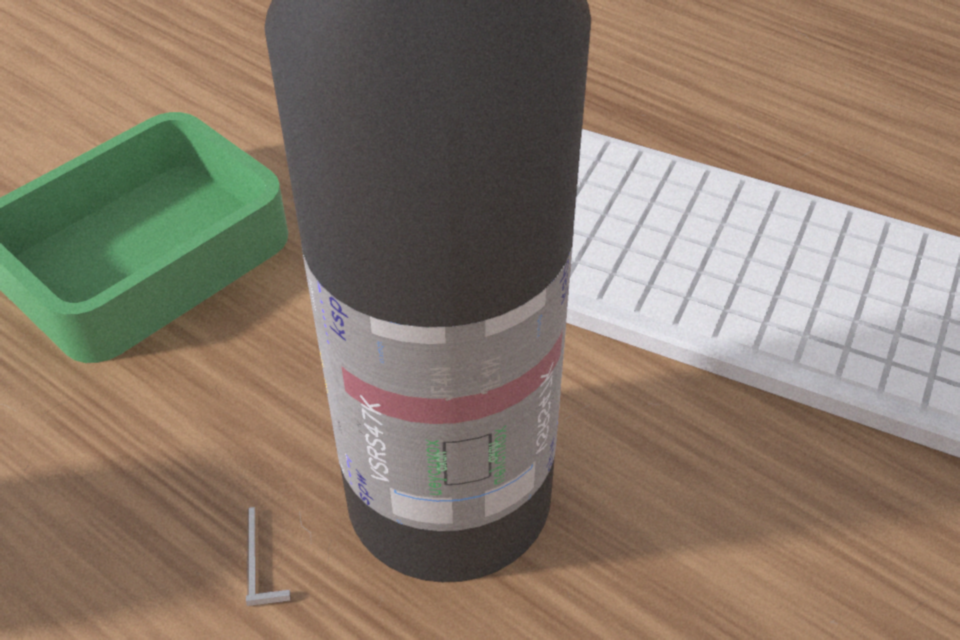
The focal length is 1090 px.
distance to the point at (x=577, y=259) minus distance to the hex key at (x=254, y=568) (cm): 10.3
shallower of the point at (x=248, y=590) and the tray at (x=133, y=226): point at (x=248, y=590)
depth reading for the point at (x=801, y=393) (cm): 49.0
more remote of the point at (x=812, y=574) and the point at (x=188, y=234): point at (x=188, y=234)
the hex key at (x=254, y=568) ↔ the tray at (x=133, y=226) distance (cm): 22.2
